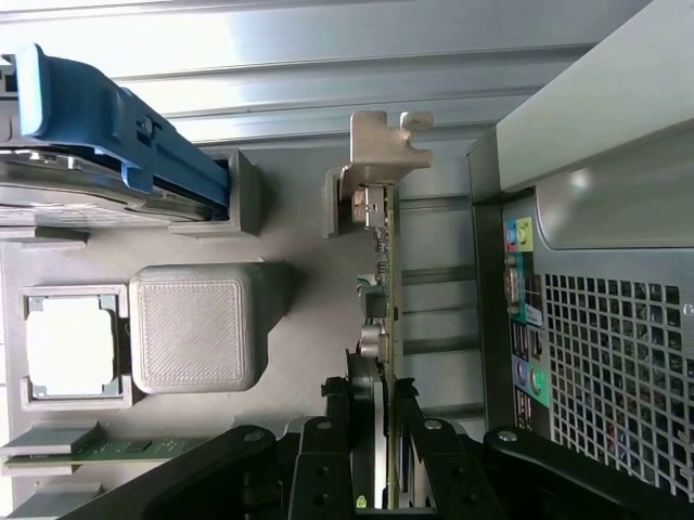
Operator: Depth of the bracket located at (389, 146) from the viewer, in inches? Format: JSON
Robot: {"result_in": 5.0}
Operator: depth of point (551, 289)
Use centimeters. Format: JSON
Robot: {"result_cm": 17.9}
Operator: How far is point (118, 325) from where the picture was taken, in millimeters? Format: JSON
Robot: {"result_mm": 222}
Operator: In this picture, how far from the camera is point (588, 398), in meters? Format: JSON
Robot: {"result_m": 0.158}
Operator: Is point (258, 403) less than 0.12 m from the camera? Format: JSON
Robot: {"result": false}
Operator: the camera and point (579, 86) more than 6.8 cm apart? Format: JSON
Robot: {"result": true}
